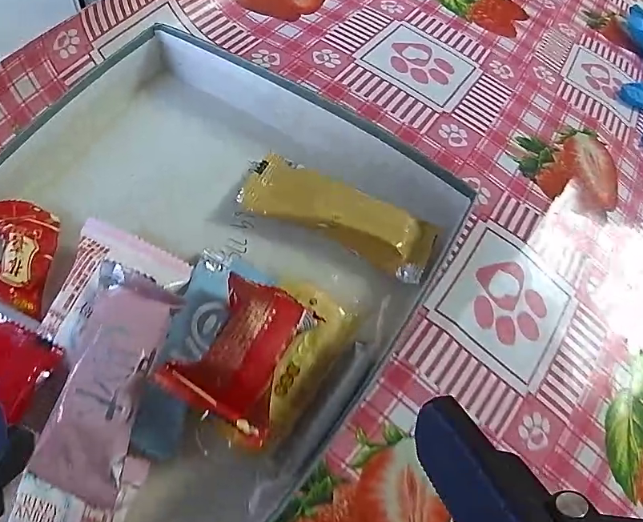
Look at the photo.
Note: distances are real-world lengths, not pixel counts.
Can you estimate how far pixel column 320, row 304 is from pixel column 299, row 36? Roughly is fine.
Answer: 0.20 m.
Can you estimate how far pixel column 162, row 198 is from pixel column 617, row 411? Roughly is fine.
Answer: 0.27 m.
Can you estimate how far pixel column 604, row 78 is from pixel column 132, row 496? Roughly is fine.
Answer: 0.44 m.
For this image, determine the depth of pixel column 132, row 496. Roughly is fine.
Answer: 0.18 m.
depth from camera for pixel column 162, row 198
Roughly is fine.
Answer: 0.24 m.
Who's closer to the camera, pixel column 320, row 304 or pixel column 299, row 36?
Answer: Pixel column 320, row 304.
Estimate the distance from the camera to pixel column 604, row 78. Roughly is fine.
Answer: 0.35 m.
